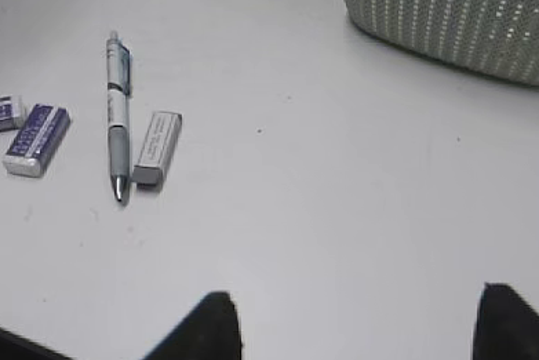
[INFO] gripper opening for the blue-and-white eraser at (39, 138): 23 millimetres
